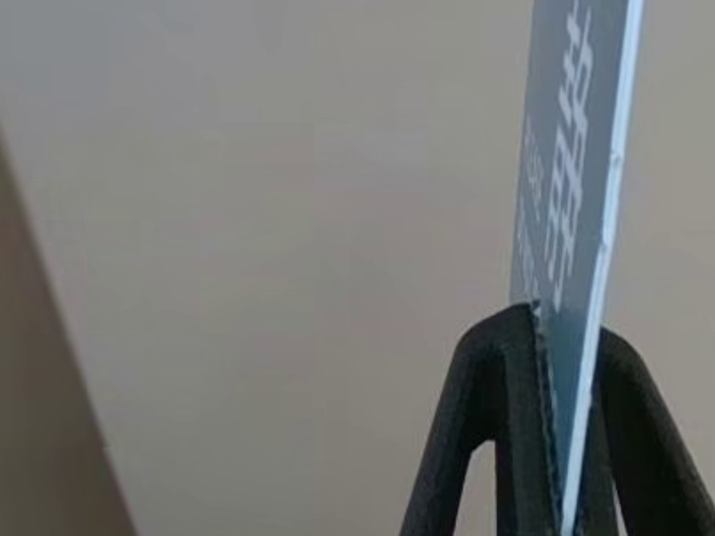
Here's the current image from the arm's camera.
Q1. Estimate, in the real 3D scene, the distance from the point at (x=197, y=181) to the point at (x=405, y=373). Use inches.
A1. Roughly 4.9 inches.

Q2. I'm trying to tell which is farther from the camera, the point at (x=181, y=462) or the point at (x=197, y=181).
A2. The point at (x=181, y=462).

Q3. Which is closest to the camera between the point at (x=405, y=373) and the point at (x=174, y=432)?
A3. The point at (x=405, y=373).

